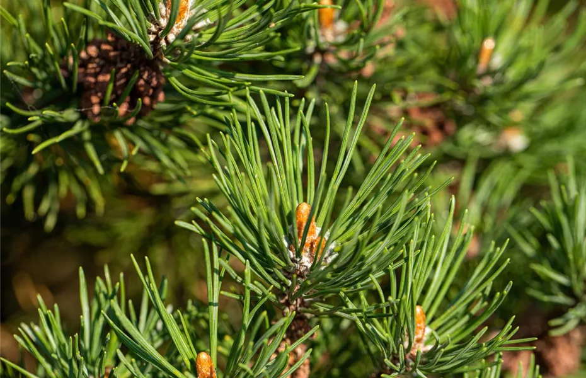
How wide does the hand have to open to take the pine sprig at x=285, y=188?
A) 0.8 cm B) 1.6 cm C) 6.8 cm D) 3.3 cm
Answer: C
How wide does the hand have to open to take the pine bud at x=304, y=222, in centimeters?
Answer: 0.5 cm
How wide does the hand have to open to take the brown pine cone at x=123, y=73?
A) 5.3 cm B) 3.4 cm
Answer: B
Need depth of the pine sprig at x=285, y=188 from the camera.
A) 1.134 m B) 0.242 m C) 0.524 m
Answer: B
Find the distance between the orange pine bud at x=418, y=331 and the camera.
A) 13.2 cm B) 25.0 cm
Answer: B
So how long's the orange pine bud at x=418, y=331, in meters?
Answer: 0.015 m
